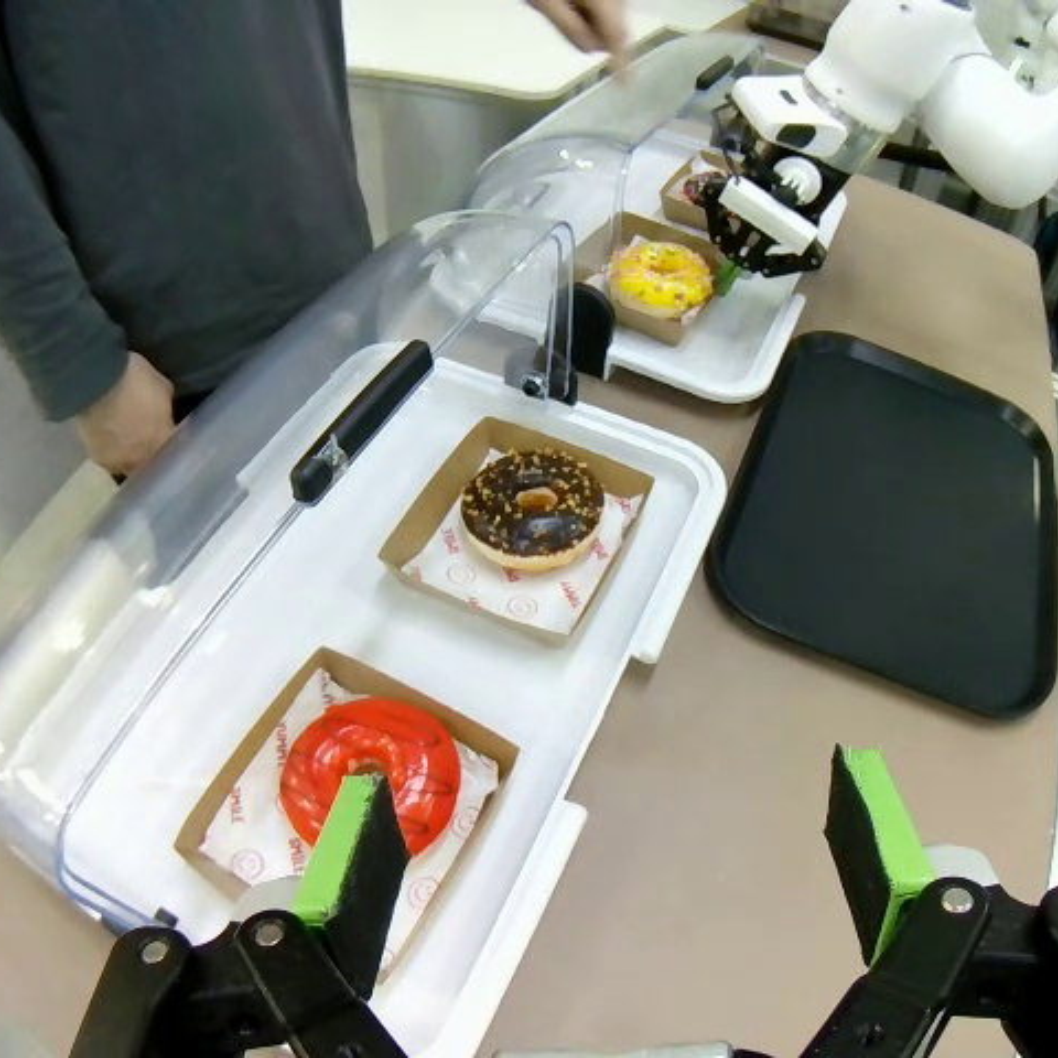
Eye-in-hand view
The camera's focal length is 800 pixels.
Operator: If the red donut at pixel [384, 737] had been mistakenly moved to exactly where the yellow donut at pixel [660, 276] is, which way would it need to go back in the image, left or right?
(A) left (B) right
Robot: A
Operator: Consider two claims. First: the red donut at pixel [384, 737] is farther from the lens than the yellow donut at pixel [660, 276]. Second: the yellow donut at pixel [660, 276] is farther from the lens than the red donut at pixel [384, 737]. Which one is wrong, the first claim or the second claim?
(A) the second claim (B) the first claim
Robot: B
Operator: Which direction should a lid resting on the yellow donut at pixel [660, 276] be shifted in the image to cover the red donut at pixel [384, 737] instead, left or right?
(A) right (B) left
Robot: B
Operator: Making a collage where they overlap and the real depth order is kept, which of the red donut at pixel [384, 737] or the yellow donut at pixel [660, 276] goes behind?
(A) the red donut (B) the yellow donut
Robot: B
